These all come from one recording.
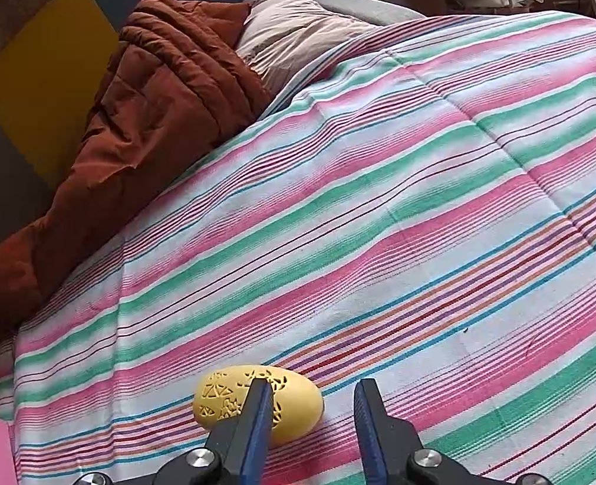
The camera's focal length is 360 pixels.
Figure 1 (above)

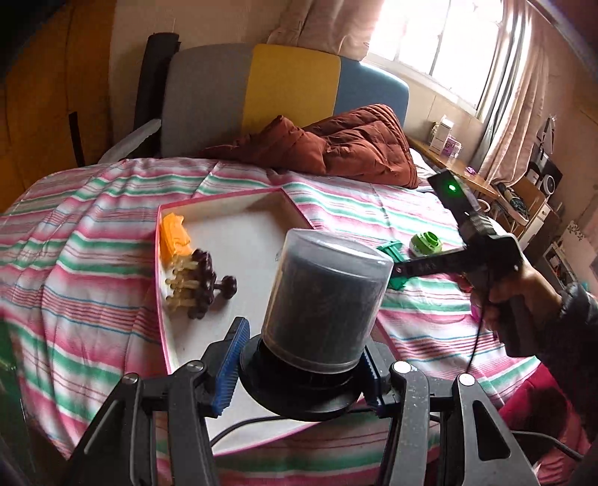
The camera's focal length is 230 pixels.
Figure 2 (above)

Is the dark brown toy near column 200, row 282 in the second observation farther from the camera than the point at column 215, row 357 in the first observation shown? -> No
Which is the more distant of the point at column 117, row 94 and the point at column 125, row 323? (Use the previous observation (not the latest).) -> The point at column 117, row 94
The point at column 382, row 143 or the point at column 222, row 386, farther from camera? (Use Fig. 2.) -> The point at column 382, row 143
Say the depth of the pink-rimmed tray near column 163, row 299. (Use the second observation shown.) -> 7.7 inches
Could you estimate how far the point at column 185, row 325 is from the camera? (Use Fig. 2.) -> 7.8 inches
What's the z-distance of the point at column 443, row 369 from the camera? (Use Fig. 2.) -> 8.2 inches
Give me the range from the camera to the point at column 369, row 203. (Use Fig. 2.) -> 17.0 inches
